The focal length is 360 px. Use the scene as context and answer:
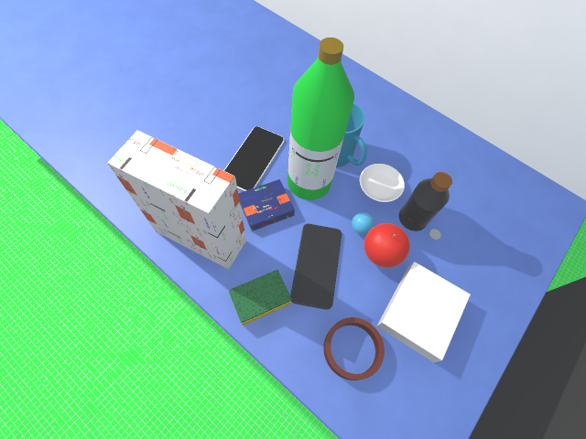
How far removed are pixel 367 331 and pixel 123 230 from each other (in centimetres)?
46.5

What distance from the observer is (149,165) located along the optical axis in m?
0.467

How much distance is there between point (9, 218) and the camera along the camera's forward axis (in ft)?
4.297

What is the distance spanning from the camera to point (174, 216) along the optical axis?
0.522 meters

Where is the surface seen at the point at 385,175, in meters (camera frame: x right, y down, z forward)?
(0.186, -0.090, 0.733)

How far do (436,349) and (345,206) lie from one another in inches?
11.56

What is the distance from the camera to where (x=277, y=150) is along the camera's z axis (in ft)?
2.443

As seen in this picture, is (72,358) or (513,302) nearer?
(513,302)

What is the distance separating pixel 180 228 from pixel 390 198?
1.288ft

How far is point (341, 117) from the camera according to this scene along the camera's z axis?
50.7cm

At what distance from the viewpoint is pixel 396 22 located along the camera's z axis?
818mm

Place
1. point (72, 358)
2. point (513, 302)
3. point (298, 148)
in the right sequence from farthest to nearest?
point (72, 358) > point (513, 302) > point (298, 148)

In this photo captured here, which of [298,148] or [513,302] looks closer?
[298,148]

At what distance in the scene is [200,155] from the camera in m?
0.739

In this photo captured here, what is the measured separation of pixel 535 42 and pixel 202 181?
0.657 meters

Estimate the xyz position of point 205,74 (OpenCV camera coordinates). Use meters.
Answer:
(-0.202, -0.336, 0.839)

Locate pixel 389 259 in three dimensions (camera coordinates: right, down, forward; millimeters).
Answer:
(159, 66, 599)

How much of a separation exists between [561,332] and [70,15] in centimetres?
139.1

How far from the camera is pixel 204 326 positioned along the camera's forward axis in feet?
3.859

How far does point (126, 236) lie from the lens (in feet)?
2.147

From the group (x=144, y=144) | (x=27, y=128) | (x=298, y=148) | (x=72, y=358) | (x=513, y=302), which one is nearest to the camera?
(x=144, y=144)

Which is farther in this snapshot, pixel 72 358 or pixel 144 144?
pixel 72 358

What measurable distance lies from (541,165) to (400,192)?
0.382 metres
